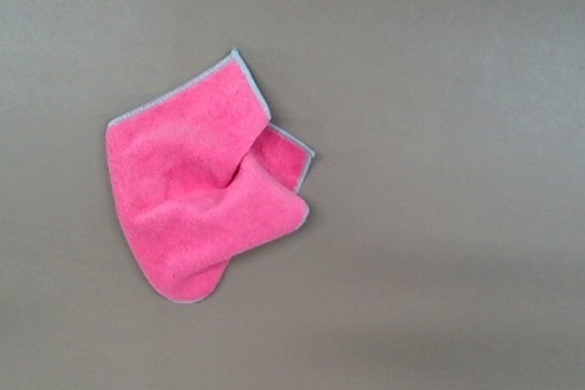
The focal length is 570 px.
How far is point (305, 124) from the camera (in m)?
0.54
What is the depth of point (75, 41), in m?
0.52
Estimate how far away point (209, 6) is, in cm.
51.6
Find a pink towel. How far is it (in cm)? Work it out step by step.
Location: (207, 178)
Endpoints: (126, 233), (271, 125)
Size in the image = sqrt((271 - 126)**2 + (233 - 125)**2) = 181 px
Physical size ~ 17.2 cm
Distance = focal length * physical size / size in the image = 570 * 17.2 / 181 = 54.2 cm
